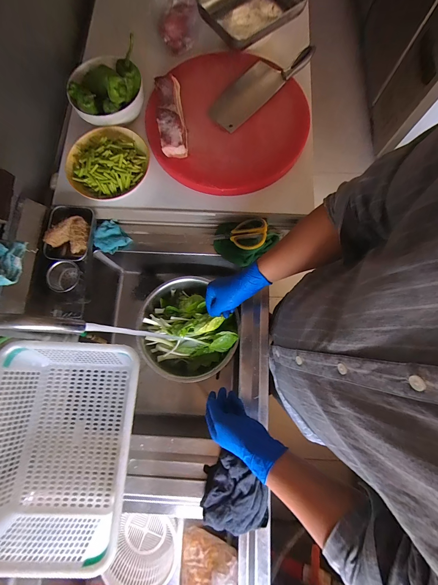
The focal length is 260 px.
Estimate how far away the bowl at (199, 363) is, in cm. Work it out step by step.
Opposite edges: (187, 276), (188, 383)
Actual size ~ 30.6 cm
Apparent size = sqrt((188 - 187)**2 + (383 - 276)**2) = 107 px
Distance = focal length * actual size / apparent size = 260 * 30.6 / 107 = 74.4 cm
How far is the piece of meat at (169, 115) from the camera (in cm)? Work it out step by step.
Opposite edges: (164, 75), (177, 158)
Actual size ~ 20.0 cm
Apparent size = sqrt((177 - 164)**2 + (158 - 75)**2) = 84 px
Distance = focal length * actual size / apparent size = 260 * 20.0 / 84 = 61.9 cm
